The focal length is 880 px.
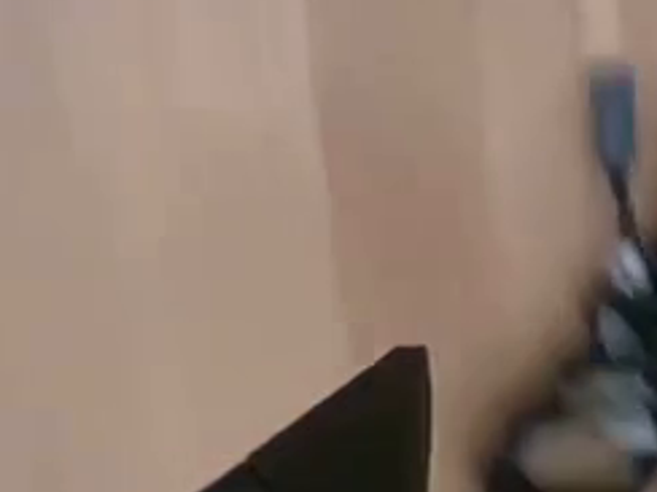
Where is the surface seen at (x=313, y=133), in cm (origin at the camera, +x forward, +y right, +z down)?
(26.0, -0.3, -3.3)

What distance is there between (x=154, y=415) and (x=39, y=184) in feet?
0.24

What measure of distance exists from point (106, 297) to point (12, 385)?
0.04 m

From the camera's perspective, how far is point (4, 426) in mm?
271

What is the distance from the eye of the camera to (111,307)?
0.875ft

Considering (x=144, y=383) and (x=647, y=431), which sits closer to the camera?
(x=647, y=431)

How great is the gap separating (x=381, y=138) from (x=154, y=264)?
0.07m

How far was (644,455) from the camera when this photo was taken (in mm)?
246

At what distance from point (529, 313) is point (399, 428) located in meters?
0.19

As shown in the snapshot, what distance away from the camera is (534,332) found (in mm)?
264

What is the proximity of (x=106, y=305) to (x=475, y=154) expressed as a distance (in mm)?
114

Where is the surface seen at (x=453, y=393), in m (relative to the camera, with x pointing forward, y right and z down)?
(0.267, 0.039, 0.045)

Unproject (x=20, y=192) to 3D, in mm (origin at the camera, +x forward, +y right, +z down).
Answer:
(264, -83, -15)

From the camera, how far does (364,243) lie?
263 millimetres

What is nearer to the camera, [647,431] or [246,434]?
[647,431]

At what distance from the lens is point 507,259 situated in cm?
26.2

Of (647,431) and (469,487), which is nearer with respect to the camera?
(647,431)

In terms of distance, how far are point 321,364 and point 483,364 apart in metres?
0.05

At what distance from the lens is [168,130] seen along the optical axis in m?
0.26

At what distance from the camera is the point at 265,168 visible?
26.1 centimetres

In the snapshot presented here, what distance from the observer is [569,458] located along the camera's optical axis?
25.6 centimetres
